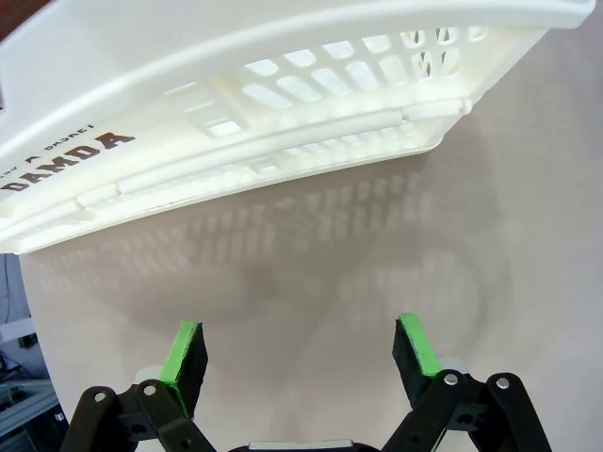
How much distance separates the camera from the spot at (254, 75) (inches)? 3.6 inches
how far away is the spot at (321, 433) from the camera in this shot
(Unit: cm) 22.2 centimetres
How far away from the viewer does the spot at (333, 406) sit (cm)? 22.1 centimetres
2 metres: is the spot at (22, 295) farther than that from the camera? no
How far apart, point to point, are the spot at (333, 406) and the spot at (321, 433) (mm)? 26 millimetres
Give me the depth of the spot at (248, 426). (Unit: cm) 22.8 centimetres
